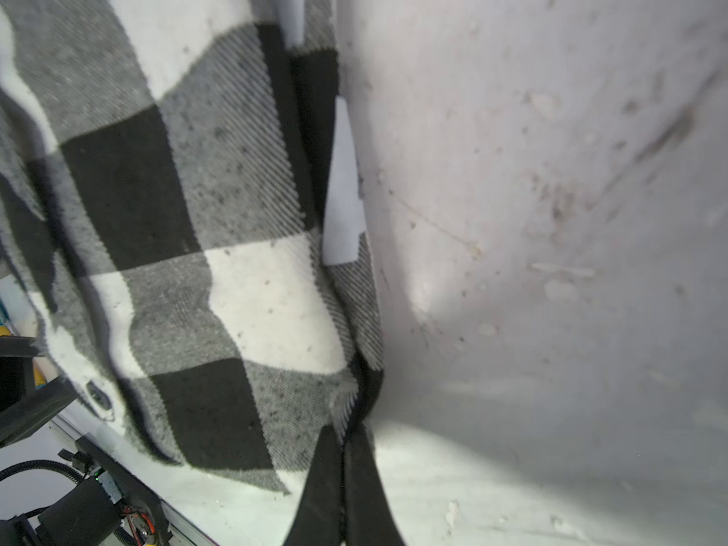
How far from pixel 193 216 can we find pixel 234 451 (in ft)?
0.281

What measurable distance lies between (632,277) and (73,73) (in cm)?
14.0

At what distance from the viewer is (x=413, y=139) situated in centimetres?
7.2

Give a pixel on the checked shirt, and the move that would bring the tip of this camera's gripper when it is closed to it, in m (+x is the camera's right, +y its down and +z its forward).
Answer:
(191,237), offset (-0.039, -0.057, -0.014)

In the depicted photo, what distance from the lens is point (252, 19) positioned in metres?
0.059

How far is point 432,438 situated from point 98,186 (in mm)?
127

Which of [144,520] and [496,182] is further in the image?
[144,520]

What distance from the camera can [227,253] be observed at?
0.081 m

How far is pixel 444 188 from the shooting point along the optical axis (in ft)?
0.241

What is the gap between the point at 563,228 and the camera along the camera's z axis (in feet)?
0.218

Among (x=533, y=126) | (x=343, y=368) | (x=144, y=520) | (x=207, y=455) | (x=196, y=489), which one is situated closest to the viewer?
(x=533, y=126)

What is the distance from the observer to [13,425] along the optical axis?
0.566ft

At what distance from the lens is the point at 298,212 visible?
0.073 m

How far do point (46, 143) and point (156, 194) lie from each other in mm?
47

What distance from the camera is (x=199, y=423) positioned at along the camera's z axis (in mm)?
114

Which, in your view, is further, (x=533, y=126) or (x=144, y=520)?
(x=144, y=520)

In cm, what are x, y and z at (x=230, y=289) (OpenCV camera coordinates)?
(-3.9, 0.4, 8.6)

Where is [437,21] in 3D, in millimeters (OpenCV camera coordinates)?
(15, -48, 63)
